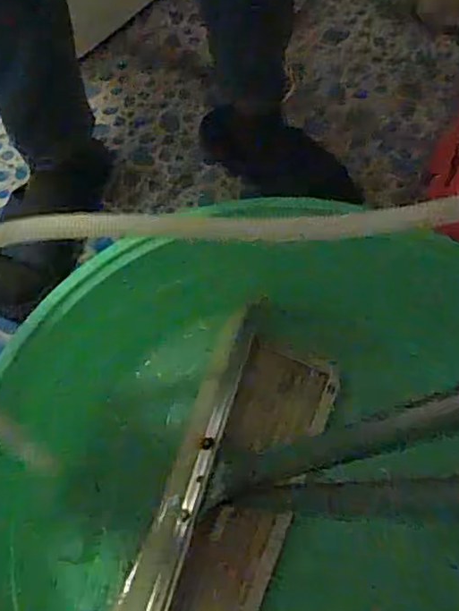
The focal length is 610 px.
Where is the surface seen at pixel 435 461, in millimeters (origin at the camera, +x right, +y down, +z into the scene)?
(193, 143, 603)

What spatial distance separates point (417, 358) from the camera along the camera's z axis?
62.5 centimetres

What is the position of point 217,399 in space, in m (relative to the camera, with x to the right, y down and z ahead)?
(-0.013, 0.094, 0.647)

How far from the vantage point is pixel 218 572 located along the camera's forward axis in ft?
1.964

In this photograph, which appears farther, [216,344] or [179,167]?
[179,167]

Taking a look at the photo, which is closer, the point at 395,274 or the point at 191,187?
the point at 395,274

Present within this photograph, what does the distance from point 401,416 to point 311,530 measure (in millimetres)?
140

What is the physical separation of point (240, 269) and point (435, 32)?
0.584 metres

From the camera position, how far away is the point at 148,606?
55.5cm

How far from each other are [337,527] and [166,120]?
23.90 inches

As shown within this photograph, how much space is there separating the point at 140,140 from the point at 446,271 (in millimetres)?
501

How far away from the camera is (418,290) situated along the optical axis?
0.629 m

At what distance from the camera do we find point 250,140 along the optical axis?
82.0cm

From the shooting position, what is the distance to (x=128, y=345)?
0.654 metres

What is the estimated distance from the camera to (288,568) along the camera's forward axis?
60.5 centimetres

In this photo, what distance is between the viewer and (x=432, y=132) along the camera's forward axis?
0.872 m

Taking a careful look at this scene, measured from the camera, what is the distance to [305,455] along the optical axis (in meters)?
0.641

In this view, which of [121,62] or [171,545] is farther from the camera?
[121,62]

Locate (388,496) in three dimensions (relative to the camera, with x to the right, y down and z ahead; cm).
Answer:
(15.0, 17.7, 61.1)

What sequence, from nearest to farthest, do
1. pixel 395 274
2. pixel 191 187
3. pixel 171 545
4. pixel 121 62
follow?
pixel 171 545 → pixel 395 274 → pixel 191 187 → pixel 121 62

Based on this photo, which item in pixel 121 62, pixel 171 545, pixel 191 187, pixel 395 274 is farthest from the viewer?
pixel 121 62

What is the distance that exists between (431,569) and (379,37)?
0.803m

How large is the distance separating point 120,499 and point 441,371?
33.6 centimetres
